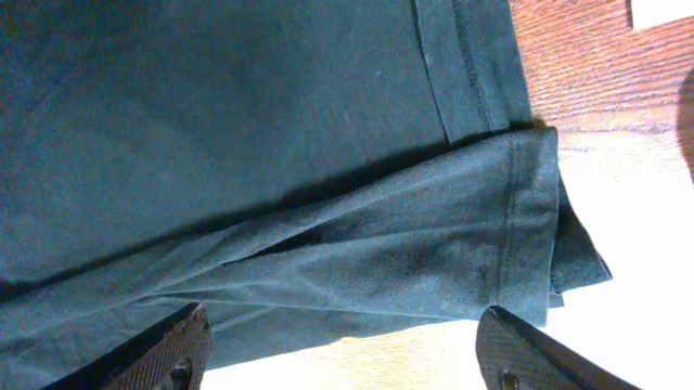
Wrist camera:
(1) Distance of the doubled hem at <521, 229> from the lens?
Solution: The camera is 20.6 cm from the doubled hem at <521, 229>.
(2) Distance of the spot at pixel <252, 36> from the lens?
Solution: The camera is 21.8 cm from the spot at pixel <252, 36>.
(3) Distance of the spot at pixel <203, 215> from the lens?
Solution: The camera is 24.8 cm from the spot at pixel <203, 215>.
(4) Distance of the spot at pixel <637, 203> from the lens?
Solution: The camera is 19.6 cm from the spot at pixel <637, 203>.
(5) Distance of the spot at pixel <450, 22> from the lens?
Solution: The camera is 19.5 cm from the spot at pixel <450, 22>.
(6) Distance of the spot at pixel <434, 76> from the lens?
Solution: The camera is 20.2 cm from the spot at pixel <434, 76>.
